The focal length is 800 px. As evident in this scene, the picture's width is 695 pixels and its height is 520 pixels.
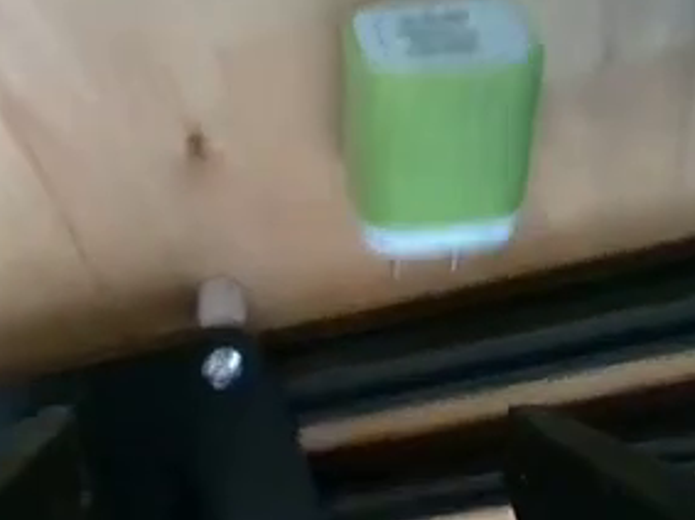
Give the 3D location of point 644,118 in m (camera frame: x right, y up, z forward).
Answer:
(0.063, 0.030, 0.185)

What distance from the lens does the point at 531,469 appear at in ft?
0.337

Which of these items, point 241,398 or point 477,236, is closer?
point 477,236

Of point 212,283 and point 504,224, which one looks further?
point 212,283

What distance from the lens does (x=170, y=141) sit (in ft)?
0.562

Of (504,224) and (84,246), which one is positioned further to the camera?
(84,246)

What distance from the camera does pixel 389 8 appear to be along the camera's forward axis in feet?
0.503

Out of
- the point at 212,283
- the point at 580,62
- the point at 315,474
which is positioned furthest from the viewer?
the point at 315,474

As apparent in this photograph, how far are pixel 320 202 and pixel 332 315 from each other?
0.117 ft

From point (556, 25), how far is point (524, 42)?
28 mm

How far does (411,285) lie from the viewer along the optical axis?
20.7 cm

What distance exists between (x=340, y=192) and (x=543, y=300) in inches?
2.34

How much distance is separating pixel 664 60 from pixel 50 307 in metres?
0.151

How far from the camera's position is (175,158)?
174 mm

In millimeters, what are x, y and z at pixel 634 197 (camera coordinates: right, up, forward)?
(66, 14, 198)

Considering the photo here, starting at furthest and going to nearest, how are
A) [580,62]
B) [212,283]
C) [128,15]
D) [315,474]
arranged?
[315,474]
[212,283]
[580,62]
[128,15]

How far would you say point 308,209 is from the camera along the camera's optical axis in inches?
7.39

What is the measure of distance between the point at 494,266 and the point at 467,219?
5.3cm

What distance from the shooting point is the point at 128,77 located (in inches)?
6.33

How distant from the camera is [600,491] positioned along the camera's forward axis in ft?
0.286

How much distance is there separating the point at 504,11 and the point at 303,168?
0.053m

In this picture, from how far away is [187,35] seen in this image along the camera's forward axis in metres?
0.157

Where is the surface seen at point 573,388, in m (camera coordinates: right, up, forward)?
(0.061, -0.036, 0.230)
